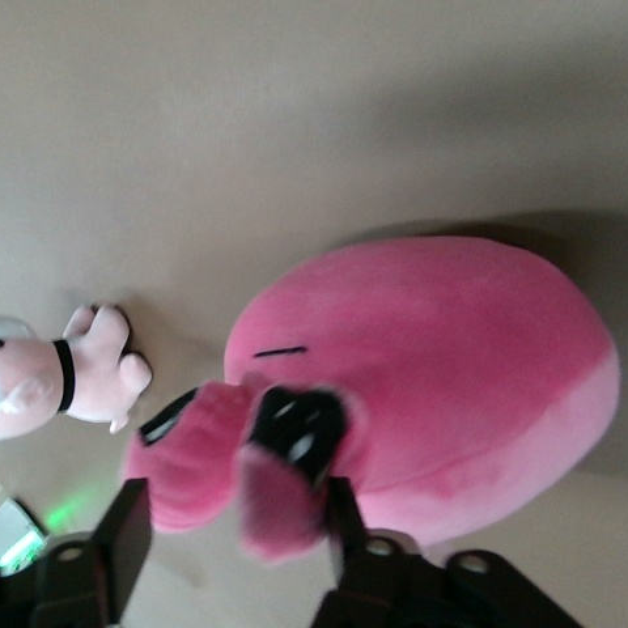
### Would the hand remain short of the toy at pixel [3, 380] following a 0.12 meters forward move along its axis?
A: No B: Yes
B

### Compared with the jaws, is the toy at pixel [3, 380] on the left or the right?
A: left B: right
A

